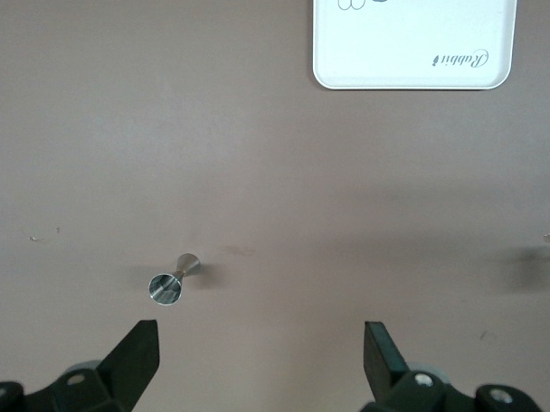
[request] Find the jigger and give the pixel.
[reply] (172, 280)
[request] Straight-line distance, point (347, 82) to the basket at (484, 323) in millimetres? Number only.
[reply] not visible
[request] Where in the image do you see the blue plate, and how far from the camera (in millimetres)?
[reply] not found
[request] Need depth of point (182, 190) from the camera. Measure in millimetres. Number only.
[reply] 592
